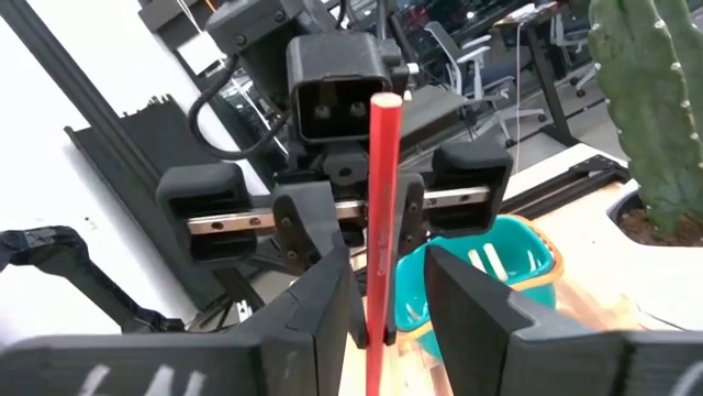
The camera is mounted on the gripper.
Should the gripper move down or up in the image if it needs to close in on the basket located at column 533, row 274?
down
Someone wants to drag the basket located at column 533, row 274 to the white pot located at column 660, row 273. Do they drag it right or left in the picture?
right
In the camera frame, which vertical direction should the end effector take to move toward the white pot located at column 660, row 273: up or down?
down
